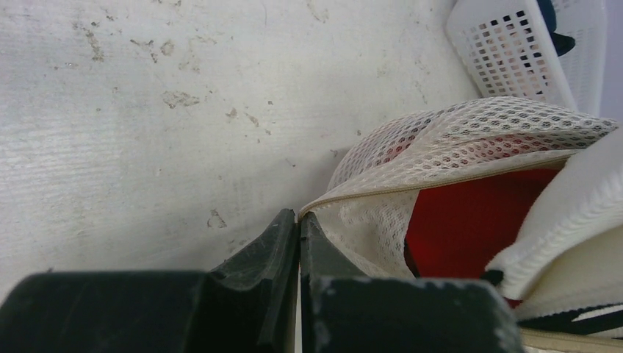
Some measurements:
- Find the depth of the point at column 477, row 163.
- roughly 12.5cm
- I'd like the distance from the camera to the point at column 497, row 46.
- roughly 36.8cm
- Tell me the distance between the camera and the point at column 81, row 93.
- roughly 16.7cm
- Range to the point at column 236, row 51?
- roughly 22.4cm
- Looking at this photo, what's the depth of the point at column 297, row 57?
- roughly 25.7cm
